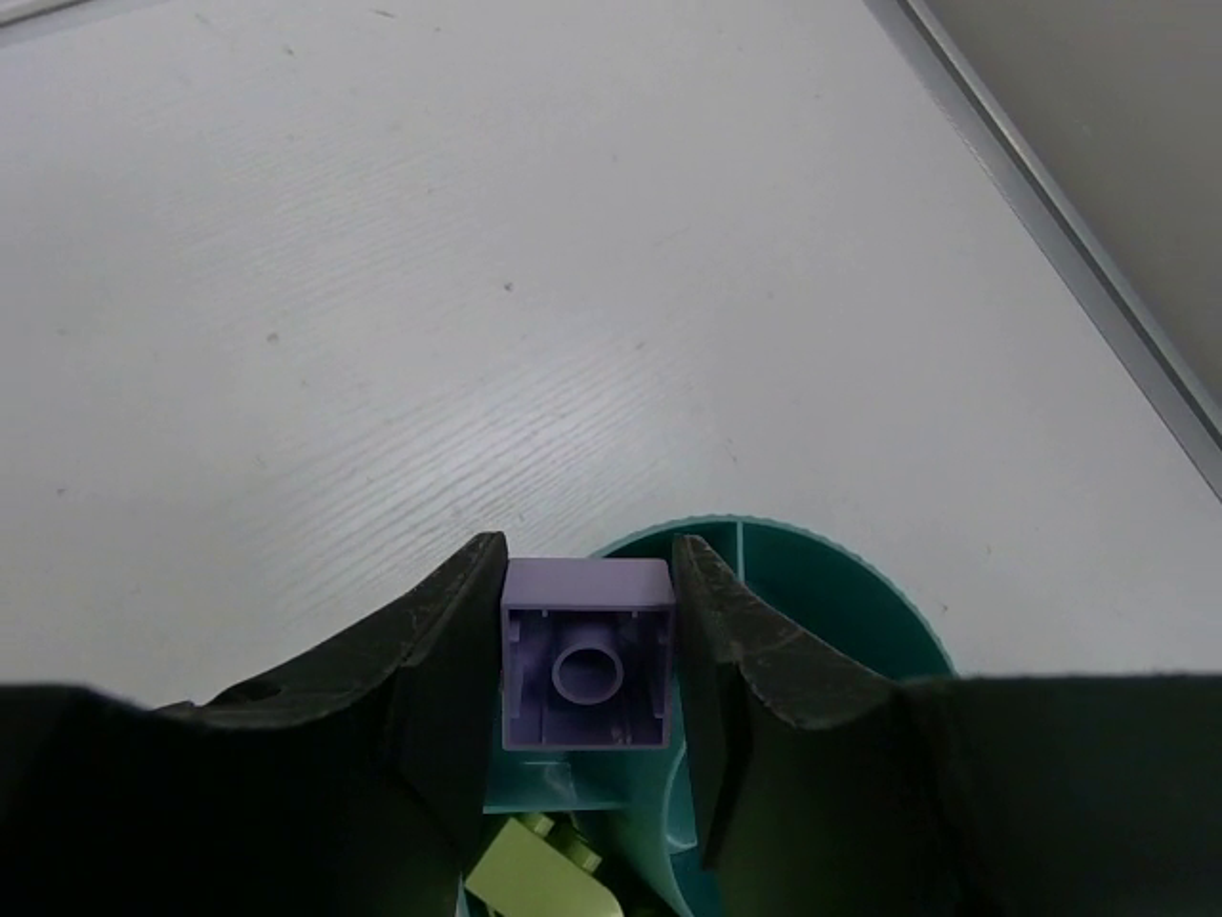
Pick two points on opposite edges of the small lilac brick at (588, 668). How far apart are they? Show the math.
True size: about 3.4 cm
Endpoints: (588, 560), (588, 747)
Apparent size = 747 - 560 = 187 px
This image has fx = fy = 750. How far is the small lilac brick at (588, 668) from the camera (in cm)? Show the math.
Distance = focal length * true size / apparent size = 750 * 3.4 / 187 = 13.6 cm
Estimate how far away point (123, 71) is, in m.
0.288
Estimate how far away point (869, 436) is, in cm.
34.0
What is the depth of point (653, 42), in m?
0.359
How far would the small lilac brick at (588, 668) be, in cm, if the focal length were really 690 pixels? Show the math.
Distance = focal length * true size / apparent size = 690 * 3.4 / 187 = 12.5 cm
